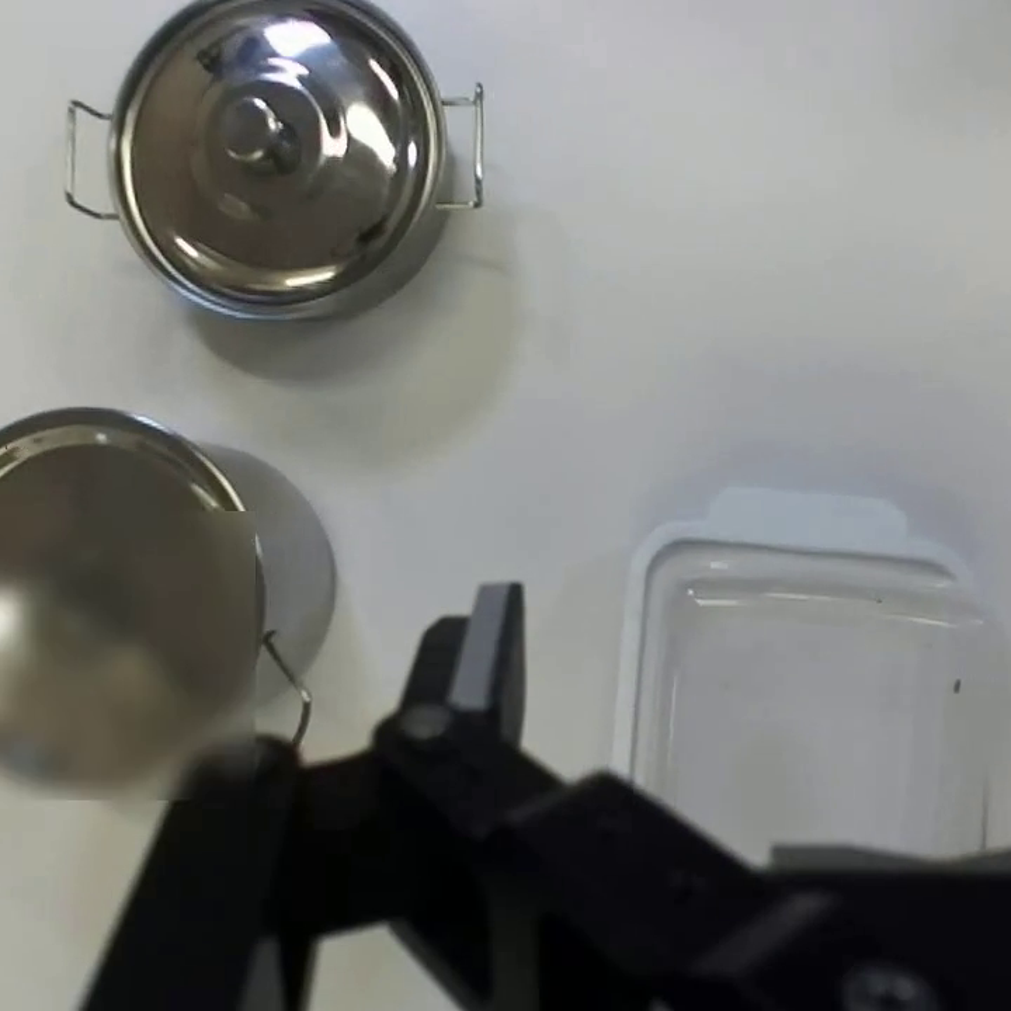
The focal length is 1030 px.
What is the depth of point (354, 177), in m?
0.30
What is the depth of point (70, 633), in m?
0.27
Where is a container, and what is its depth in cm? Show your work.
Position in the image: (803, 702)
Opposite edges: (620, 660), (1008, 698)
Size in pixels = sqrt((1008 - 620)^2 + (698 - 660)^2) = 390 px
Actual size: about 11.5 cm
Distance from the camera = focal length * actual size / size in pixels = 1030 * 11.5 / 390 = 30.4 cm
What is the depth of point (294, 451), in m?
0.33
